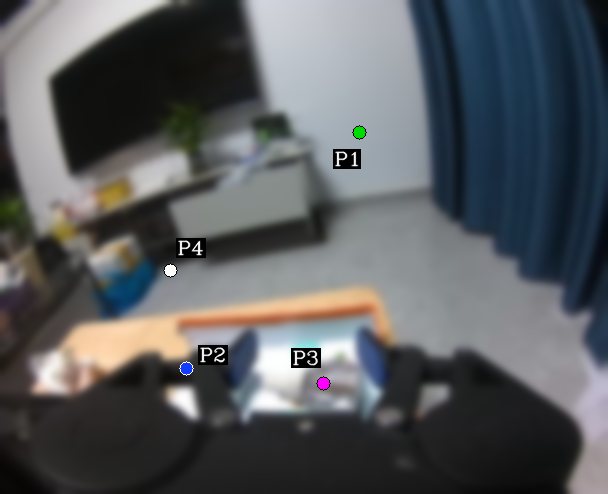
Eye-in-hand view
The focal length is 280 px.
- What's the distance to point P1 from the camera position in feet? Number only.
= 4.7
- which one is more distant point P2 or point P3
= point P3
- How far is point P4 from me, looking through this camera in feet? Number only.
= 4.7
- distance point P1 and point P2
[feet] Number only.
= 5.3
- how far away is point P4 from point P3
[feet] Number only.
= 4.8
